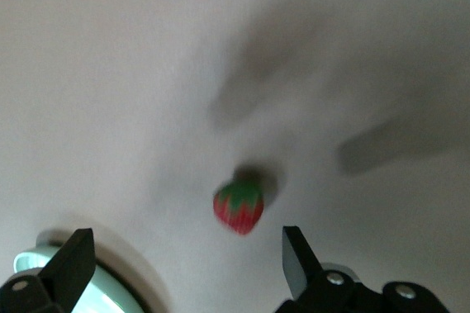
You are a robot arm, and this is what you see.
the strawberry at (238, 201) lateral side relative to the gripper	right
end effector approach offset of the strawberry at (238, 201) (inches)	0.7
